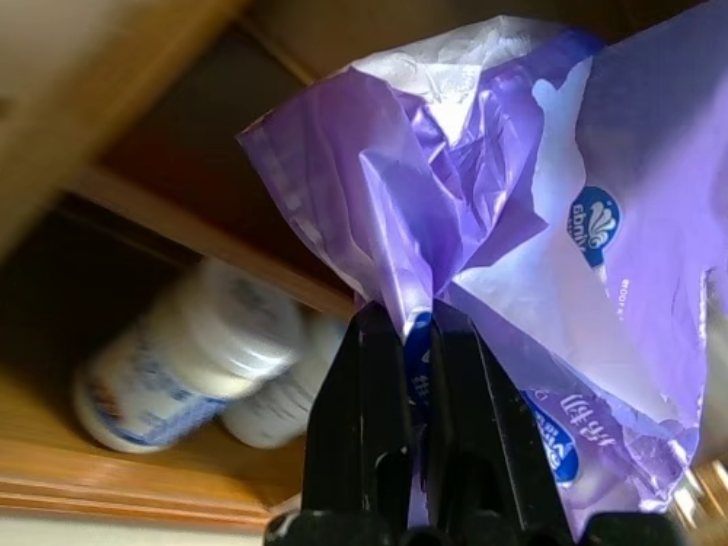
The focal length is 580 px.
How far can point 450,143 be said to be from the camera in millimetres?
99

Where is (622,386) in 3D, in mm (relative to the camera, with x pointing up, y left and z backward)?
(-24, -54, -119)

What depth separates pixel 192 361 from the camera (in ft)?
0.74

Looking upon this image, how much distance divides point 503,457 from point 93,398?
0.21 m

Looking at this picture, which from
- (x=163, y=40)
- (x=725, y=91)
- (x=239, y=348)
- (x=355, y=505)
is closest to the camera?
(x=355, y=505)

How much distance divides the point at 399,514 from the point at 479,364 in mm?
26

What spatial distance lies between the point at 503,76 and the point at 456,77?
0.069ft

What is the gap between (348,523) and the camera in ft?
0.19

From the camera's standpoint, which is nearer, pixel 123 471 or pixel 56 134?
pixel 56 134

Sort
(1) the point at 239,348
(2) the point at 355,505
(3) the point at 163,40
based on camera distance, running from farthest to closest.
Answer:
(1) the point at 239,348 > (3) the point at 163,40 > (2) the point at 355,505

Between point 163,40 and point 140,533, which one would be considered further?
point 140,533

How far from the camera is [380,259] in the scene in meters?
0.09

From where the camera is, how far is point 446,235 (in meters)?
0.10

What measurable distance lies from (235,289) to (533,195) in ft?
0.48

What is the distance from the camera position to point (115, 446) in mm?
237

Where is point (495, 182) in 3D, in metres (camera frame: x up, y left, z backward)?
(0.017, -0.025, -0.109)

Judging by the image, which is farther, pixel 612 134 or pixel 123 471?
pixel 123 471

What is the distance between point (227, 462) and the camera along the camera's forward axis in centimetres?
28.4

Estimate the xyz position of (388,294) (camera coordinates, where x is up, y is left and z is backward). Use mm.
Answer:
(-4, -4, -94)

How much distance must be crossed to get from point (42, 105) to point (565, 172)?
4.20 inches

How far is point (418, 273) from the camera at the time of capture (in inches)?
3.76

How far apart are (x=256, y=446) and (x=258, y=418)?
1.6 centimetres

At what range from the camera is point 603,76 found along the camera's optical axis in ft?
0.46
